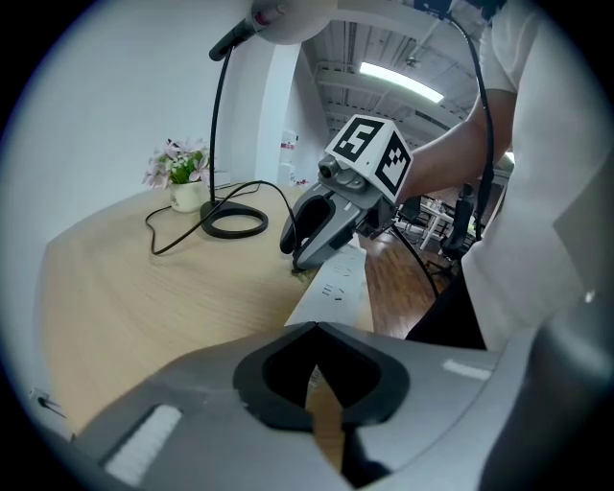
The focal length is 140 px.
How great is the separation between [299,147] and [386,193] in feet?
10.11

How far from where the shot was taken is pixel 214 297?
5.90 inches

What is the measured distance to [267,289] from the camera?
17.8cm

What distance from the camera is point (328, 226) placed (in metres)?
0.16

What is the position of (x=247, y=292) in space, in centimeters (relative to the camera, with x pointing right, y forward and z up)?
(-7.4, 16.7, -5.7)

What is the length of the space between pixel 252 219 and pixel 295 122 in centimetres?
266.1

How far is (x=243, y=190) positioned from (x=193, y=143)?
32.3 centimetres

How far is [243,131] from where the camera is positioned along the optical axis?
0.91 m

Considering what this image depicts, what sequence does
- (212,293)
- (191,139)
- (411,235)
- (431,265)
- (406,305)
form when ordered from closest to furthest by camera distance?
(212,293)
(191,139)
(406,305)
(431,265)
(411,235)

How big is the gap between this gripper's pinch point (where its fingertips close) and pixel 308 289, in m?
0.04

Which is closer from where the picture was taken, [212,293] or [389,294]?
[212,293]

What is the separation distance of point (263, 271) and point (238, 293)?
4.9cm

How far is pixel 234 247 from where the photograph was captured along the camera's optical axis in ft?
0.78

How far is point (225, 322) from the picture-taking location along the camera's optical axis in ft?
0.42

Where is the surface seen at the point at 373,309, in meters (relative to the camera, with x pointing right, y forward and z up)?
(0.516, 1.040, -0.495)

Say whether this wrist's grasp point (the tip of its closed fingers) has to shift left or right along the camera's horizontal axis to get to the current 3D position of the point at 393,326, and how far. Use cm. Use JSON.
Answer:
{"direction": "right", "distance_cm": 62.9}

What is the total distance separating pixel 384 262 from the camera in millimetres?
1661

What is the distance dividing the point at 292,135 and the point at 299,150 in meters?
1.12

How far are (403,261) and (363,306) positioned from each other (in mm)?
1990

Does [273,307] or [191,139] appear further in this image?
[191,139]

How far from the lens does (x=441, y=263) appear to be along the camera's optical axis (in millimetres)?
1899

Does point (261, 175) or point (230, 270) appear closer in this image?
point (230, 270)

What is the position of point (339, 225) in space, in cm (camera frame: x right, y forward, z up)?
(3.3, 15.2, 2.2)

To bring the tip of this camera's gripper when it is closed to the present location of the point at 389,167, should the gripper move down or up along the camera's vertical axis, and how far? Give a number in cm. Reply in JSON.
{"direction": "up", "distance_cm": 13.1}

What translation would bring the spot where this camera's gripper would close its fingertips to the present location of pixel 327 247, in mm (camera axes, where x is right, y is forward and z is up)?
(14, 52, 52)

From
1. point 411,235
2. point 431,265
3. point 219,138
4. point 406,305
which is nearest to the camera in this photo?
point 219,138

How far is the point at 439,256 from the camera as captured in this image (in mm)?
2099
